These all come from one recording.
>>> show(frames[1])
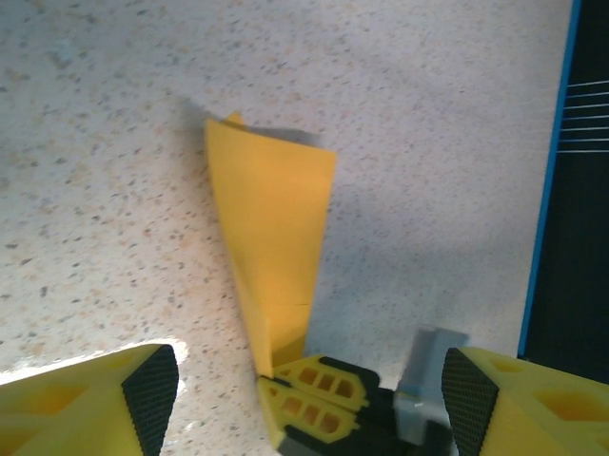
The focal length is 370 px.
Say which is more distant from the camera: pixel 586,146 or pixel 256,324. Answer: Pixel 586,146.
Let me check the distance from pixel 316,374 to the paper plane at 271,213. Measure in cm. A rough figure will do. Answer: 10cm.
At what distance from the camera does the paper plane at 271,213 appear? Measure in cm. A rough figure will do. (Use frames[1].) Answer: 21cm.
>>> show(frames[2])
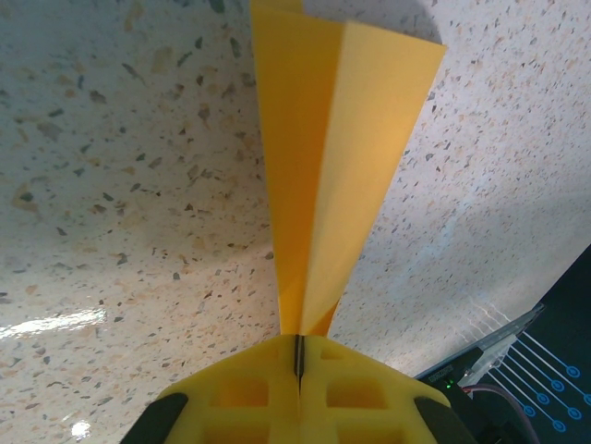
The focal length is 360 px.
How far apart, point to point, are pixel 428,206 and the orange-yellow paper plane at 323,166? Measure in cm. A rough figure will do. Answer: 9cm.
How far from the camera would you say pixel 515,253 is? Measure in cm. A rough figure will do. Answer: 29cm.
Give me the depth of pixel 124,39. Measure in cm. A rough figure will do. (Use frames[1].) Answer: 16cm.
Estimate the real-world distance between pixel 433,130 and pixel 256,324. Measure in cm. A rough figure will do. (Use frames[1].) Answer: 24cm.
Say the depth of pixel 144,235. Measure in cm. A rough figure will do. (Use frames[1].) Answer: 17cm.
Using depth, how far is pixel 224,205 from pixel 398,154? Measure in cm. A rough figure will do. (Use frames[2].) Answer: 6cm.
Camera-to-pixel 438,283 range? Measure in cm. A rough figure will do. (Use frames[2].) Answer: 23cm.
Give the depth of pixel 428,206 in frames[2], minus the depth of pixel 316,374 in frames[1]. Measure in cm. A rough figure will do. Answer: -6cm.
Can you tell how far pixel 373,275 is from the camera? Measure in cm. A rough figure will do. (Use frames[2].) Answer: 17cm.
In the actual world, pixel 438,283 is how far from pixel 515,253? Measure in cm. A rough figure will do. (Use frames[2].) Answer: 11cm.
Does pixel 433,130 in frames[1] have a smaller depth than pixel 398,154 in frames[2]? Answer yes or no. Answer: No.
